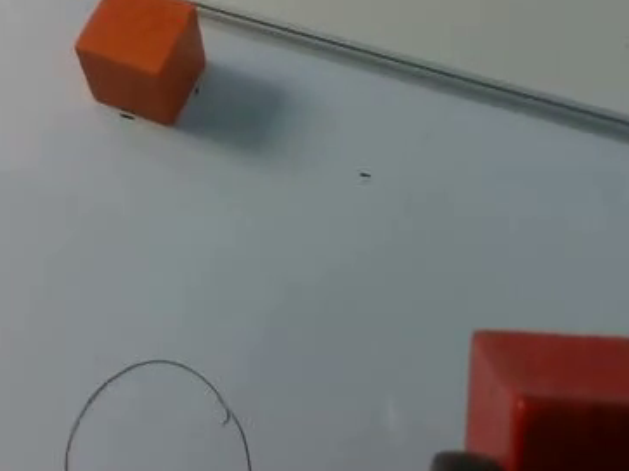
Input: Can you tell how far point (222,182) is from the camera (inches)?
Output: 22.4 in
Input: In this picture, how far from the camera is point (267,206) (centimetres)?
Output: 56.2 cm
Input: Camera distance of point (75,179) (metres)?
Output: 0.576 m
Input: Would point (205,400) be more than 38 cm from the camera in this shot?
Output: yes
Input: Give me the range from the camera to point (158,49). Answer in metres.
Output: 0.546 m
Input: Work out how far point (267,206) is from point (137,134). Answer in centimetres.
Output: 8.7 cm
